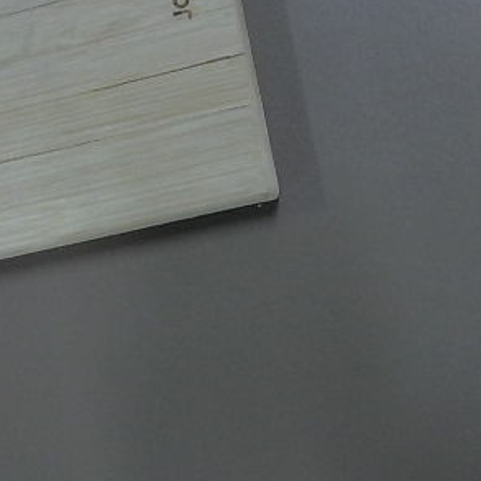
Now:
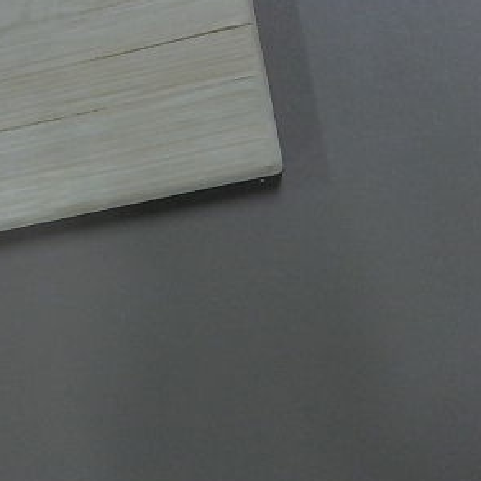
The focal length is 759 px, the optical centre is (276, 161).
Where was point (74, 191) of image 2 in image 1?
[77, 219]
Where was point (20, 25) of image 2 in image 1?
[21, 57]
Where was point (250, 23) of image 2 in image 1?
[244, 53]
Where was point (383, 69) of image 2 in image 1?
[375, 95]
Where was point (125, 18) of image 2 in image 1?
[123, 50]
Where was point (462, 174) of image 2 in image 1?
[454, 198]
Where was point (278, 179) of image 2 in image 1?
[275, 204]
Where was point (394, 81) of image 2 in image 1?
[387, 106]
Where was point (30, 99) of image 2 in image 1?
[32, 130]
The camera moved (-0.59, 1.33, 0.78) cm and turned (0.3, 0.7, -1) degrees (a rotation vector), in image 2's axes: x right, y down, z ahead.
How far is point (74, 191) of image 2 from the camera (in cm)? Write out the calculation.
Match in image 1: (77, 219)
Lens distortion: small
With the camera's turn undone = (77, 219) rotated by (-0.3, -0.7, 1) degrees = (66, 220)
Parallax in y = 220 - 191 = 29 px
Pixels from centre = 220 - 161 = 59 px
Depth = (focal length * move down - pixels from centre * move ahead) / parallax = (759 * 1.33 - 59 * 0.78) / 29 = (1009.47 - 46.02) / 29 = 963.45 / 29 = 33.2 cm
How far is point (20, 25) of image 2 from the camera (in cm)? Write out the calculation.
Match in image 1: (21, 57)
Lens distortion: small
With the camera's turn undone = (21, 57) rotated by (-0.3, -0.7, 1) degrees = (13, 56)
Parallax in y = 56 - 25 = 31 px
Pixels from centre = 56 - 161 = -105 px
Depth = (focal length * move down - pixels from centre * move ahead) / parallax = (759 * 1.33 - (-105) * 0.78) / 31 = (1009.47 - (-81.9)) / 31 = 1091.37 / 31 = 35.2 cm
